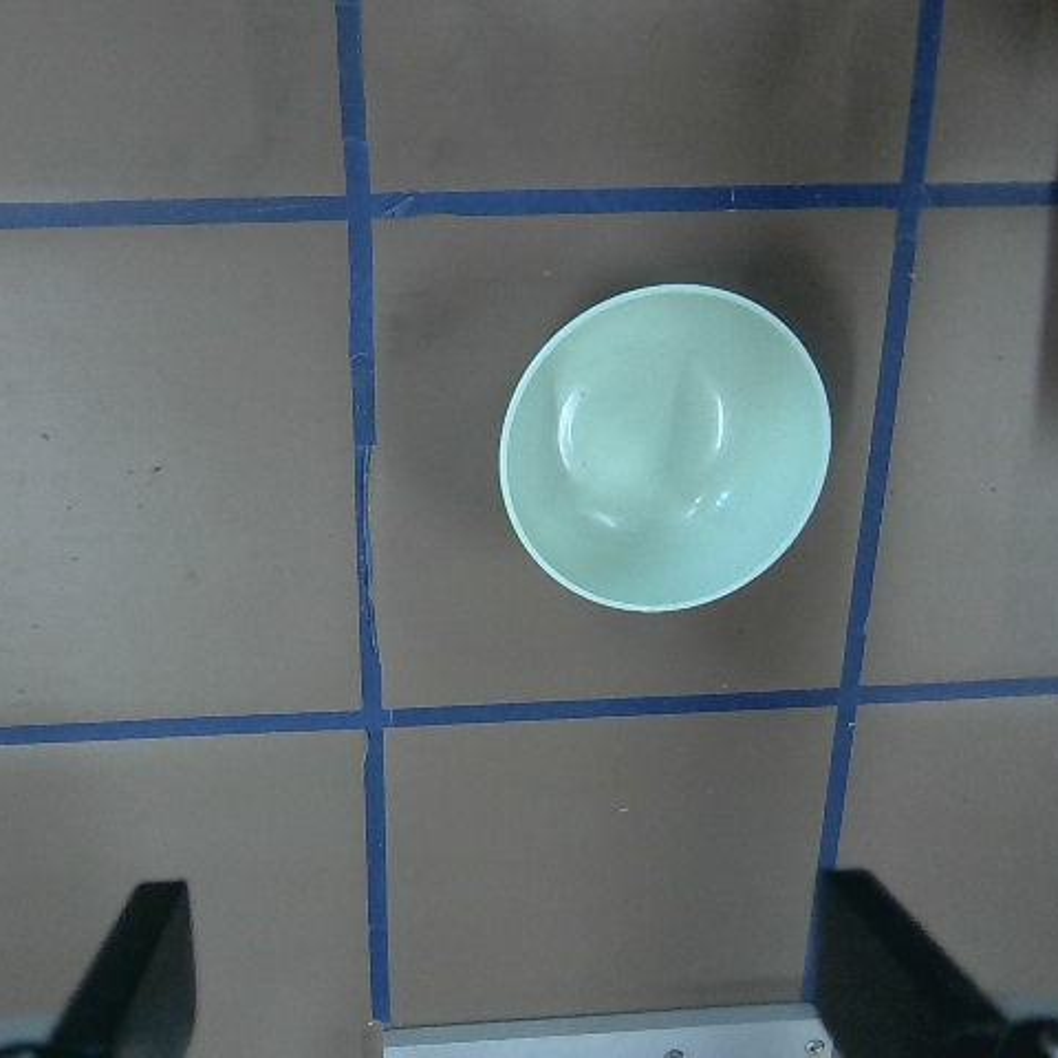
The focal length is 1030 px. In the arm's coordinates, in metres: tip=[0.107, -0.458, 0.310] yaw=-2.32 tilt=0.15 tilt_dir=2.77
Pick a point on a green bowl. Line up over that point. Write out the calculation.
Green bowl: pixel (664, 439)
Where the gripper would land: (408, 484)
Offset right in the image ≈ 0.115 m
Offset up in the image ≈ 0.018 m
Image right, in the arm's axes = (cos(yaw), sin(yaw)) = (cos(-2.32), sin(-2.32)) = (-0.681, -0.732)
Image up, in the arm's axes = (-sin(yaw), cos(yaw)) = (0.732, -0.681)
Move = offset right × image right + offset up × image up = 0.115 × (-0.681, -0.732) + 0.018 × (0.732, -0.681) = (-0.065, -0.096) m
New position = tip + move = (0.107, -0.458) + (-0.065, -0.096) = (0.042, -0.554) m
Length of the move = √((-0.065)² + (-0.096)²) = 0.116 m
Lined up already (within 0.02 m)? 0.116 ≥ 0.02, so no
